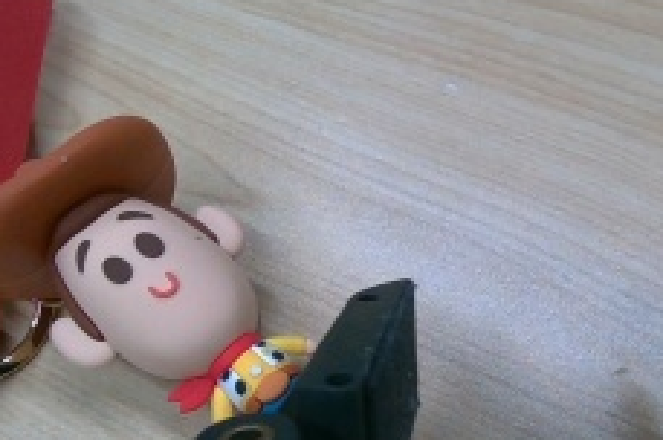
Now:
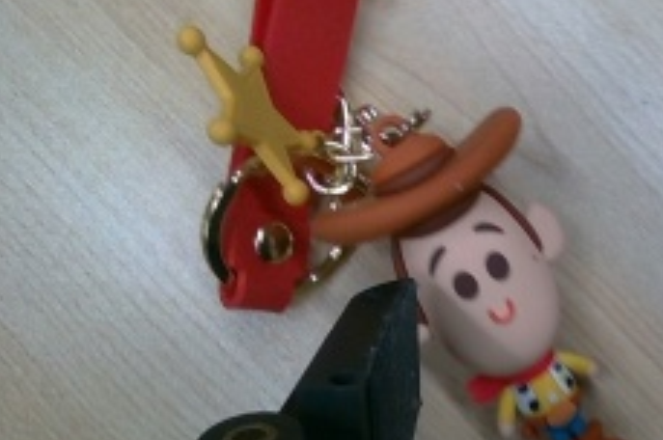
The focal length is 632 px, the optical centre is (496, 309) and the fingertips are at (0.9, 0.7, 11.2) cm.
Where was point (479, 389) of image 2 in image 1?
[188, 395]
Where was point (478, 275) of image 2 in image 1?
[128, 256]
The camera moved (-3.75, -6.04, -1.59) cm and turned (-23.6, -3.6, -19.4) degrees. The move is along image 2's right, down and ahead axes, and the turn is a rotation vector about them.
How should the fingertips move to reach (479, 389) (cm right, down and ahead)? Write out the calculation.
Match in image 1: (188, 395)
Lens distortion: small
With the camera's turn undone = (188, 395) rotated by (23.6, 3.6, 19.4) degrees = (252, 29)
Disparity in y = 29 − 389 = -360 px
Pixels from centre = 29 − 309 = -280 px
Depth = (focal length × move down − pixels from centre × move ahead) ÷ disparity = (632 × (-6.04) − (-280) × (-1.59)) ÷ (-360) = (-3817.28 − 445.2) ÷ (-360) = -4262.48 ÷ (-360) = 11.8 cm
Right of the camera = (x − centre x) × depth ÷ focal length = (479 − 496) × 11.8 ÷ 632 = -0.3 cm
Down from the camera = (y − centre y) × depth ÷ focal length = (389 − 309) × 11.8 ÷ 632 = 1.5 cm
From the fingertips = (right, down, depth) − fingertips = (-0.3, 1.5, 11.8) − (0.9, 0.7, 11.2) = (-1.2, 0.8, 0.6) cm
Between the fingers? yes
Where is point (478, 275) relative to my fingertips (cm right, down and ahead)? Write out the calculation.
Match in image 1: (128, 256)
Lens distortion: small
With the camera's turn undone = (128, 256) rotated by (23.6, 3.6, 19.4) degrees = (212, -159)
Disparity in y = -159 − 275 = -434 px
Pixels from centre = -159 − 309 = -468 px
Depth = (focal length × move down − pixels from centre × move ahead) ÷ disparity = (632 × (-6.04) − (-468) × (-1.59)) ÷ (-434) = (-3817.28 − 744.12) ÷ (-434) = -4561.4 ÷ (-434) = 10.5 cm
Right of the camera = (x − centre x) × depth ÷ focal length = (478 − 496) × 10.5 ÷ 632 = -0.3 cm
Down from the camera = (y − centre y) × depth ÷ focal length = (275 − 309) × 10.5 ÷ 632 = -0.6 cm
From the fingertips = (right, down, depth) − fingertips = (-0.3, -0.6, 10.5) − (0.9, 0.7, 11.2) = (-1.2, -1.3, -0.7) cm
Between the fingers? maybe
